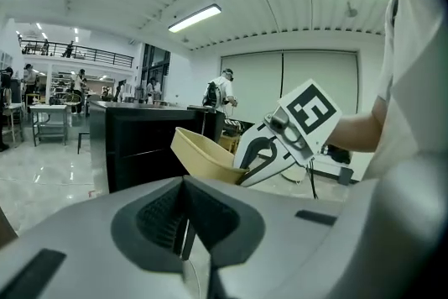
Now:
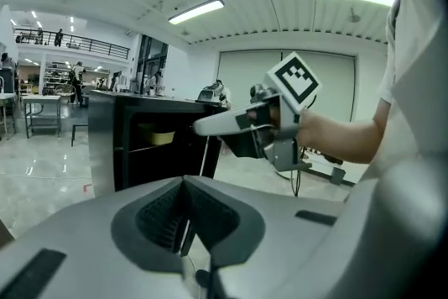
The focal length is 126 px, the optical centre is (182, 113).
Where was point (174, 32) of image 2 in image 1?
[175, 39]
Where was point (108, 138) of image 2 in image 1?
[104, 145]
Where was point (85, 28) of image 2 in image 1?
[90, 39]
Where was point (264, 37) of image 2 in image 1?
[264, 39]
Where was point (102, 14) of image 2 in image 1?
[104, 25]
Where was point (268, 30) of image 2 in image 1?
[268, 32]
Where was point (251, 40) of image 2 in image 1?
[251, 43]
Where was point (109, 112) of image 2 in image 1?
[104, 120]
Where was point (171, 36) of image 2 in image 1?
[172, 44]
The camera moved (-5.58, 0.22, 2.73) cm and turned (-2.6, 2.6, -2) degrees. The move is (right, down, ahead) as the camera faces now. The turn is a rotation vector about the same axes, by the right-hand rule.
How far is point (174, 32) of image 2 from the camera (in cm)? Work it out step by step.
Match in image 1: (175, 39)
Lens distortion: too large to triangulate
Depth ≈ 335.3 cm
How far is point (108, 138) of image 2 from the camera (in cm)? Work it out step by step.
Match in image 1: (104, 145)
Lens distortion: too large to triangulate
Depth ≈ 25.7 cm
